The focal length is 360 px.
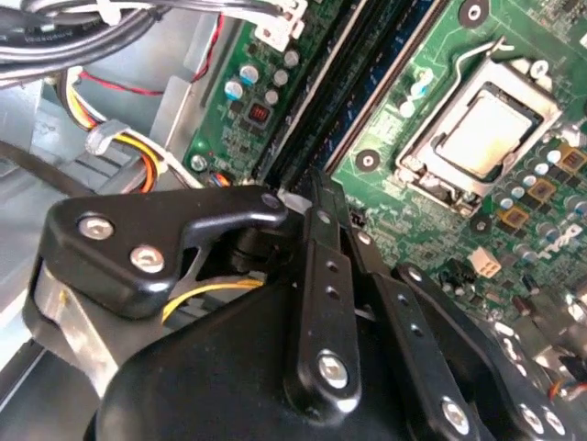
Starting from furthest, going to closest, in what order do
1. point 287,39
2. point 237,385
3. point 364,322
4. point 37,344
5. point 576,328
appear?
point 576,328 > point 37,344 > point 287,39 > point 364,322 > point 237,385

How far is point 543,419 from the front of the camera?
0.268 ft

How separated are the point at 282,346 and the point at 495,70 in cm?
14.9

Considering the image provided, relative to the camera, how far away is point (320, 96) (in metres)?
0.160

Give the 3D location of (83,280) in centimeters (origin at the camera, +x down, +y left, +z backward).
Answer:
(1.2, 4.1, -7.1)

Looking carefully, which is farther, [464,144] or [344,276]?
[464,144]

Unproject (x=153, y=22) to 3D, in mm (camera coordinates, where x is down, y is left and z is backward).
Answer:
(-63, 45, -115)

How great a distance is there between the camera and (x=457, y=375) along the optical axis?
0.320 feet

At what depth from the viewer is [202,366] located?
6.3 cm

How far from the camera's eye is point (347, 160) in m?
0.182

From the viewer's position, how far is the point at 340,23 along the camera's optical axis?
137 millimetres

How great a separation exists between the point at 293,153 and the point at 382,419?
0.127m

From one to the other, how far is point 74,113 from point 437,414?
0.158 m

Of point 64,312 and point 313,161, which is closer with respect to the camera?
point 64,312

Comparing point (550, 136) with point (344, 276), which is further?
point (550, 136)

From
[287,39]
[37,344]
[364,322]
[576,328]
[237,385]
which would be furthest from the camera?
[576,328]

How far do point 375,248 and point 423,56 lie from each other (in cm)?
8.9

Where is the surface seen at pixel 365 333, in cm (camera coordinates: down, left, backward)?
(2.8, -1.8, -8.8)

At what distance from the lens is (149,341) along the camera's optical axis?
71 mm

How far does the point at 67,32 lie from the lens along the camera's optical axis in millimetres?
106

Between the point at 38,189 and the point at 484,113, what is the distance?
0.183 metres

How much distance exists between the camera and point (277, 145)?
0.159 meters

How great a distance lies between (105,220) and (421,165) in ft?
0.486
